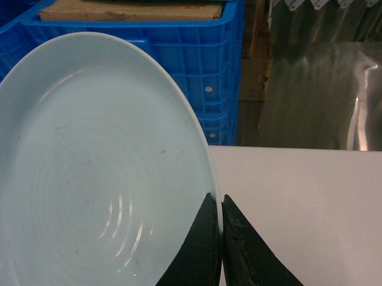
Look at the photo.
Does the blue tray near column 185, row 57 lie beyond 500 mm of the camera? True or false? False.
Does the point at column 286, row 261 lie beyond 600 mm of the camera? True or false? False.
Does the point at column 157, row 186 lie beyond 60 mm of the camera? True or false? True.
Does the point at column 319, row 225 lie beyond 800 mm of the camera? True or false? False.
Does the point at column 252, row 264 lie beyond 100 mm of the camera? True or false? False.
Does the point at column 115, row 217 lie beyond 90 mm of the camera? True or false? True.
